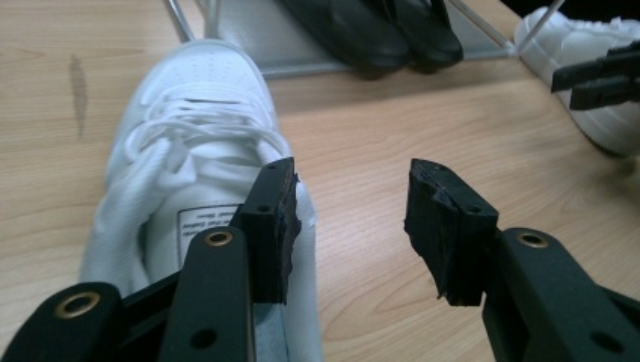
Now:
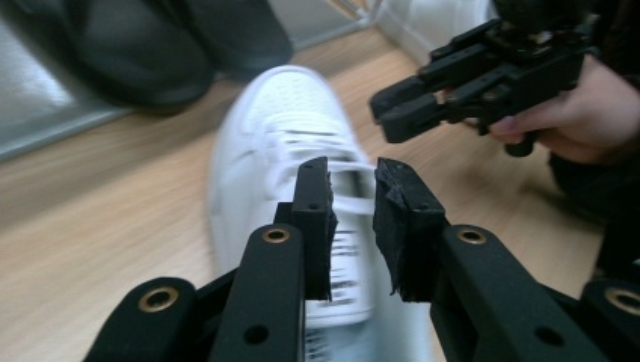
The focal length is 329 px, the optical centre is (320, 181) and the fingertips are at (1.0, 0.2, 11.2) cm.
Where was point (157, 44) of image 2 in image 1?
[375, 29]
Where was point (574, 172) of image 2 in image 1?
out of view
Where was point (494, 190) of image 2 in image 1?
[632, 197]
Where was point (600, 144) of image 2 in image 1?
out of view
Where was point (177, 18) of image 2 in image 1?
[389, 16]
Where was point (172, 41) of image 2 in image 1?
[385, 30]
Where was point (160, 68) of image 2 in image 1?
[376, 43]
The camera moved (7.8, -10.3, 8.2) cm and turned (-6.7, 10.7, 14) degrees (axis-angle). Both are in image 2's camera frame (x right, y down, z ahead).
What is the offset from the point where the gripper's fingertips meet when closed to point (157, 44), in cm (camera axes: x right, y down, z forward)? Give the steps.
Same point in image 1: (375, 29)
Lens distortion: small
Corrected for the turn = (375, 29) rotated by (6.7, -10.7, -14) degrees = (270, -22)
Parallax in x = 270 - 157 = 113 px
Pixels from centre = 270 - 320 = -50 px
Depth = (focal length * move right - pixels from centre * move ahead) / parallax = (329 * 7.8 - (-50) * 8.2) / 113 = (2566.2 - (-410)) / 113 = 2976.2 / 113 = 26.3 cm
Right of the camera ≈ -13.2 cm
Down from the camera ≈ -11.1 cm
Offset = (right, down, depth) - fingertips = (-13.2, -11.1, 26.3) - (1.0, 0.2, 11.2) = (-14.2, -11.3, 15.1) cm
Would closing now pinch that exact spot? no
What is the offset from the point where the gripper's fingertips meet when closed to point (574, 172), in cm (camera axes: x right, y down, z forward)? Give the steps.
Same point in image 1: out of view, so can't triangulate
Depth ≈ 28.0 cm
Right of the camera ≈ 21.9 cm
Down from the camera ≈ -0.7 cm
Offset = (right, down, depth) - fingertips = (21.9, -0.7, 28.0) - (1.0, 0.2, 11.2) = (20.9, -0.9, 16.8) cm
Would closing now pinch that exact spot? no
